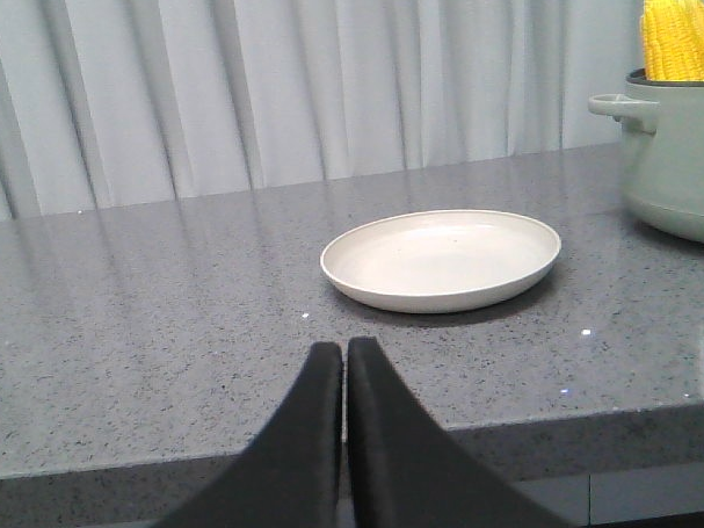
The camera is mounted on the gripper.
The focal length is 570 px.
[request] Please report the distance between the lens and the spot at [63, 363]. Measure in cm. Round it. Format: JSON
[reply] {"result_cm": 44}
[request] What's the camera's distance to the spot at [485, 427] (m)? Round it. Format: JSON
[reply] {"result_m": 0.31}
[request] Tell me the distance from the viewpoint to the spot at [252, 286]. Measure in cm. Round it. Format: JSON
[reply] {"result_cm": 53}
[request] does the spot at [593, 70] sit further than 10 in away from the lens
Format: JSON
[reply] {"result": true}
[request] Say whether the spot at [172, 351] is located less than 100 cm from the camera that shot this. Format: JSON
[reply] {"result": true}
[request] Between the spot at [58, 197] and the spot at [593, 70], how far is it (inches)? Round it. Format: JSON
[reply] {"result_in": 34}
